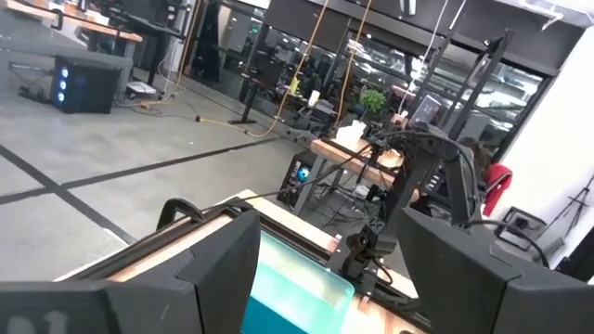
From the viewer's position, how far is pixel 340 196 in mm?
3500

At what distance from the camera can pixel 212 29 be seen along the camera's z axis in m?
5.070

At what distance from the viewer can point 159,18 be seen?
14.309ft

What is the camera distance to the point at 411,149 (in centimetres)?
63.6

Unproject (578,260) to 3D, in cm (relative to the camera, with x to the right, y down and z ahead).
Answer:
(53.9, 17.5, 57.6)

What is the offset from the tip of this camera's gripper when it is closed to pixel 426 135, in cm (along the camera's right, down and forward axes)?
(24.4, -8.8, 49.2)

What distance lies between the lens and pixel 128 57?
369.6cm

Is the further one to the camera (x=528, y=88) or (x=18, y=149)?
(x=528, y=88)

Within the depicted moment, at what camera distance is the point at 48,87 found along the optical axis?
3290 mm

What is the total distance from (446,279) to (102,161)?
9.900 feet

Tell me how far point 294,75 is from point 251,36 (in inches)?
41.53

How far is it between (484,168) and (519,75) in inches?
89.61

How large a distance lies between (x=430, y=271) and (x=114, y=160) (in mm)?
3074

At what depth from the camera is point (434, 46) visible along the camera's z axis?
4.297 m

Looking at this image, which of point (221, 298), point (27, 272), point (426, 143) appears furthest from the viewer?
point (27, 272)

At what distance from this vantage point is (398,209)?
0.663 m

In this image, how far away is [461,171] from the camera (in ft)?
1.796

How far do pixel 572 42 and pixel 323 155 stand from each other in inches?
166.42

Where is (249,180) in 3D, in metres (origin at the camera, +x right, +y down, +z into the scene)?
(-0.562, 0.115, 3.333)

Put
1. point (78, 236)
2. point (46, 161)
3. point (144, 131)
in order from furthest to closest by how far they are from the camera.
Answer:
point (144, 131) → point (46, 161) → point (78, 236)

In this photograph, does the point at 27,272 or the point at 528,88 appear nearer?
the point at 27,272

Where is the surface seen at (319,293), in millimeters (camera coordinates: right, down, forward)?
(44, 275, 667)

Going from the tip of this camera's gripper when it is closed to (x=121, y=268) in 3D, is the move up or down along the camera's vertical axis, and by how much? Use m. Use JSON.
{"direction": "down", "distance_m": 0.153}

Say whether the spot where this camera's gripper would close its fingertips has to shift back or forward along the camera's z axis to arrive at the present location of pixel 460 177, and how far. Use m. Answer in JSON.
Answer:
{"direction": "forward", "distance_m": 0.437}

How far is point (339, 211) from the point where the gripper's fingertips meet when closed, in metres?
3.092

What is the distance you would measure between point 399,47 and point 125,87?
12.642 feet

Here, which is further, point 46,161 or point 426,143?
point 46,161
